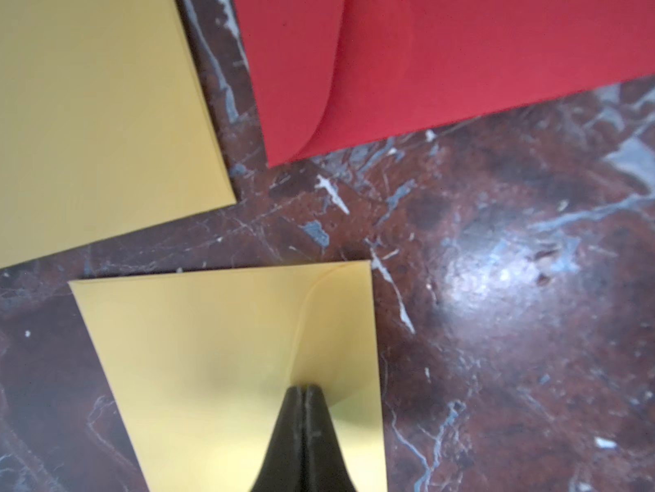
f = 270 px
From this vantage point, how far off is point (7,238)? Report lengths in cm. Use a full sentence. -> The z-distance from the camera to point (7,238) is 9.4 centimeters.
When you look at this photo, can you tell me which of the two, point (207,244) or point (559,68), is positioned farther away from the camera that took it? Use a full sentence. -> Comparing point (207,244) with point (559,68), the object at greater depth is point (207,244).
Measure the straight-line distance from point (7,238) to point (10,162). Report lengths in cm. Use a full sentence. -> Measured point to point, point (7,238) and point (10,162) are 2.8 centimeters apart.
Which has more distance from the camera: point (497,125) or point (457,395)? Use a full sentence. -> When point (457,395) and point (497,125) are compared by camera distance, the farther is point (457,395).
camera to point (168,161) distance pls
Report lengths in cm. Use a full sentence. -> The z-distance from the camera to point (168,161) is 7.8 centimeters.
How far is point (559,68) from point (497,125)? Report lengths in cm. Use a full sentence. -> Measured in 3D, the distance from point (559,68) to point (497,125) is 1.4 centimeters.
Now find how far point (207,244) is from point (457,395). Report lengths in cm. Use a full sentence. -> Measured point to point, point (457,395) and point (207,244) are 9.1 centimeters apart.
